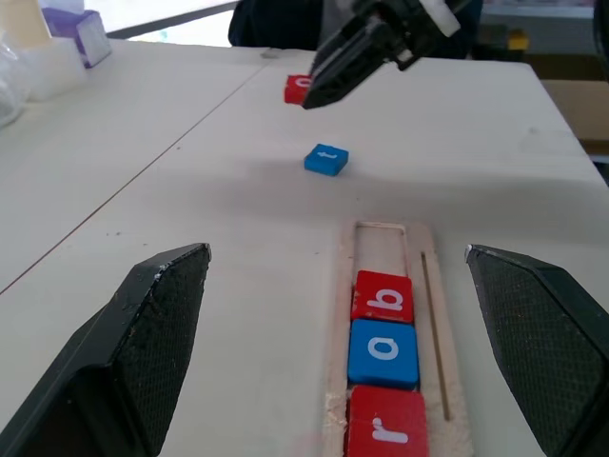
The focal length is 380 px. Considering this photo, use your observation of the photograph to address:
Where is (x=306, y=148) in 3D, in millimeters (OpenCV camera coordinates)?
(0, -79, 345)

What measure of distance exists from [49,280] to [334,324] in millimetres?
165

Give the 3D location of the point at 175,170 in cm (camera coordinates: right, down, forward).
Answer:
(-10.9, -5.2, 30.8)

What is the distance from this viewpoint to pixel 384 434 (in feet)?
0.47

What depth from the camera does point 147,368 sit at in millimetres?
65

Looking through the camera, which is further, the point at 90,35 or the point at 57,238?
the point at 90,35

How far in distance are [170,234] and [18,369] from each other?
0.353ft

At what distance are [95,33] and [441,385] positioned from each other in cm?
63.0

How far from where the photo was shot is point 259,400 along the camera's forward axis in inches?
6.25

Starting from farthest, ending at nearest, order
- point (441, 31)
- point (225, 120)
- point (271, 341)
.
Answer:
point (225, 120), point (441, 31), point (271, 341)

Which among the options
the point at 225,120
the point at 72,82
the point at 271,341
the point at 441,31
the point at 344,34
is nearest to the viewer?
the point at 271,341

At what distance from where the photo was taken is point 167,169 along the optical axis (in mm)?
309

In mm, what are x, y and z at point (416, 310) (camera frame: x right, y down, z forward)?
(57, 40, 196)

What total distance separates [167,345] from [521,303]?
0.237 feet

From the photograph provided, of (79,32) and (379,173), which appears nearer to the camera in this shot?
(379,173)

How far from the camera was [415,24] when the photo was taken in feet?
0.74

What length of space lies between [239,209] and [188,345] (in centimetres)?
18.8

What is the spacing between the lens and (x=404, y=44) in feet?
0.78

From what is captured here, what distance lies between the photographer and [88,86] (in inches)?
18.48

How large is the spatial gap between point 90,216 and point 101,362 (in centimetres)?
24.2

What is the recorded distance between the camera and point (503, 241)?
24.7 centimetres

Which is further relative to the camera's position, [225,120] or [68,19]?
[68,19]

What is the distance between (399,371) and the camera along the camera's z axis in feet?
0.54
